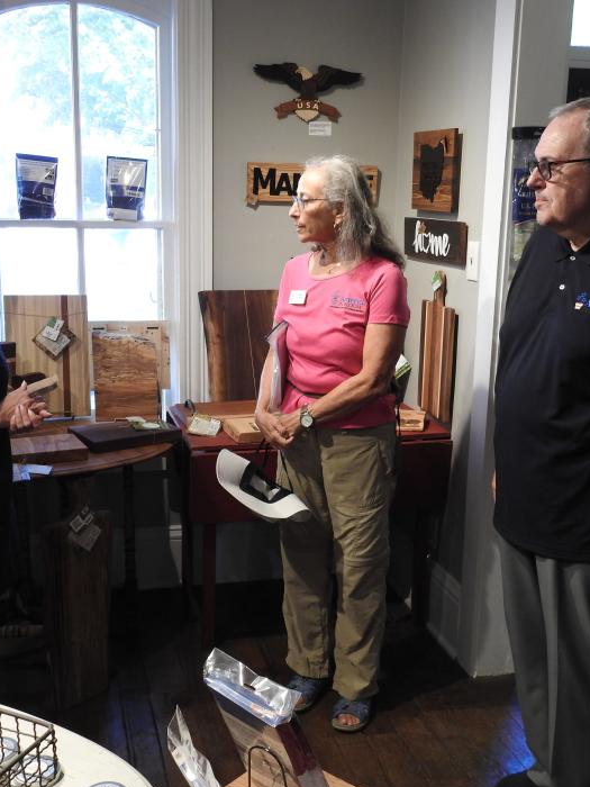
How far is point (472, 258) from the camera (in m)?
2.93
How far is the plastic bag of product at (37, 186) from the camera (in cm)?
336.9
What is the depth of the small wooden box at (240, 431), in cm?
309.0
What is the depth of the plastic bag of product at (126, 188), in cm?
345.7
